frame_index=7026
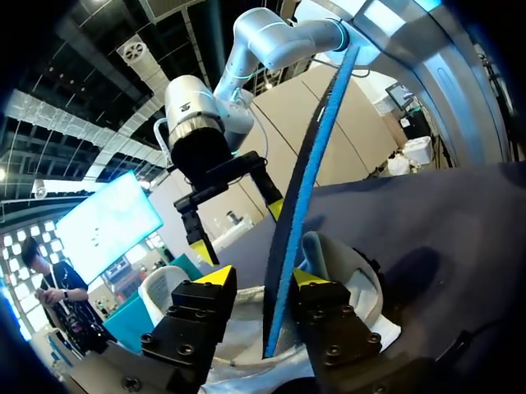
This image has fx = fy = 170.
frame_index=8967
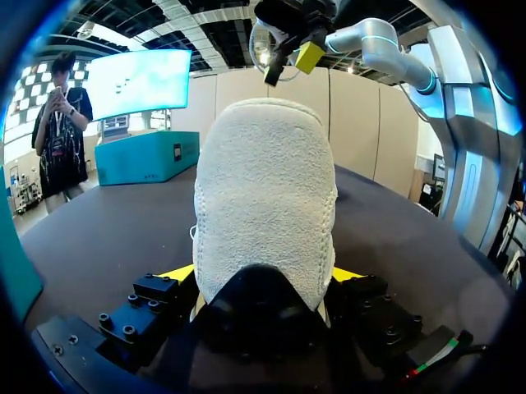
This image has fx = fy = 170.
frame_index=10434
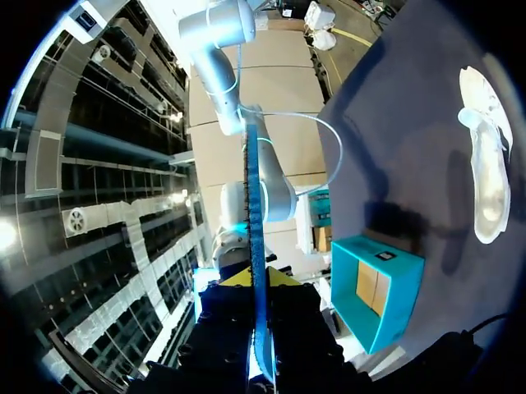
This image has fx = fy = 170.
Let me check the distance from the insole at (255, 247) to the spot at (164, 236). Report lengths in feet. 21.1 ft
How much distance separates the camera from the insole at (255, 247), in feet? 0.3 ft
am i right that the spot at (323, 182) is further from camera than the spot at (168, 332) no
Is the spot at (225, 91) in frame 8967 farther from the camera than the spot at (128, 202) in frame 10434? no
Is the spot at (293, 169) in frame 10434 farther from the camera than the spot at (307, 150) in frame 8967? yes
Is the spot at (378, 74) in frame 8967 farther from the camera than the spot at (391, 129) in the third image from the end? yes
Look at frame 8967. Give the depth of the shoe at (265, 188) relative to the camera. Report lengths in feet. 0.2 ft
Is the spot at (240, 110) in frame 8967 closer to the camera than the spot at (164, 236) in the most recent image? yes
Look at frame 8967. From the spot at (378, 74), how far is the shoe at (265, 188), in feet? 18.5 ft
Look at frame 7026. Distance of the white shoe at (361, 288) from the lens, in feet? 0.3 ft
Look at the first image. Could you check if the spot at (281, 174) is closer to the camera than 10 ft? yes
